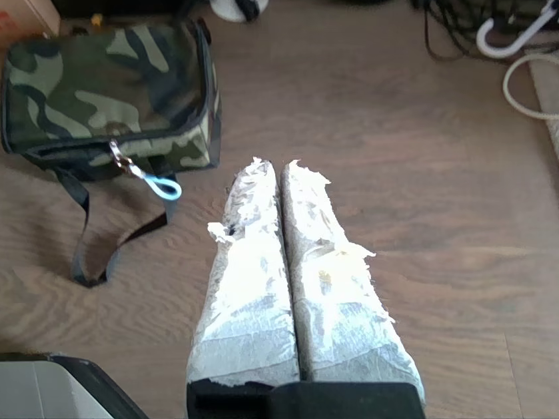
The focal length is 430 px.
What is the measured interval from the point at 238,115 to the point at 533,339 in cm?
58.3

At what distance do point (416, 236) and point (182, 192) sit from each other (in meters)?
0.391

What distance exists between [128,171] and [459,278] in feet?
1.732

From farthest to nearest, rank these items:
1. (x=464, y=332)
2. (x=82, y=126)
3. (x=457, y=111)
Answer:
(x=457, y=111) → (x=464, y=332) → (x=82, y=126)

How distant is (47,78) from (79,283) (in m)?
0.327

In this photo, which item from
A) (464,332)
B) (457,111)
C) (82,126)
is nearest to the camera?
(82,126)

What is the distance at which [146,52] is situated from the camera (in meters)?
0.625

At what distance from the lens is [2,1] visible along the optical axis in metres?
0.718

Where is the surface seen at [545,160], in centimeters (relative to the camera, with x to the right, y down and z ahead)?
(43.5, -8.1, 74.5)

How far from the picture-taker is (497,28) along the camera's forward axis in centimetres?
79.0

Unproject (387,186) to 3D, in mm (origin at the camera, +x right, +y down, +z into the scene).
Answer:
(177, -39, 732)

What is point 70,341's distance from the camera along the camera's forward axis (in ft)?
2.149

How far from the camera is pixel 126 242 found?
703 mm

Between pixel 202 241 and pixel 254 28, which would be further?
pixel 254 28

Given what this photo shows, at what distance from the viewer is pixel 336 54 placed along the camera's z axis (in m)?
0.818

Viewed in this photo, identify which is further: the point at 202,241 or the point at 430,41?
the point at 430,41

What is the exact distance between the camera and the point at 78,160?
0.612 m

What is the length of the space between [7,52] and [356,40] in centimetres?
60.4

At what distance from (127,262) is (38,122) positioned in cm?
25.7

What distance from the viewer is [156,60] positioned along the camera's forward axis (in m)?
0.621

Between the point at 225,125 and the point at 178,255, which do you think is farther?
the point at 225,125

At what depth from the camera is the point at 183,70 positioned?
613mm

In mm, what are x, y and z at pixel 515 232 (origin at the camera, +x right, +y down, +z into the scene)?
(367, 35, 707)
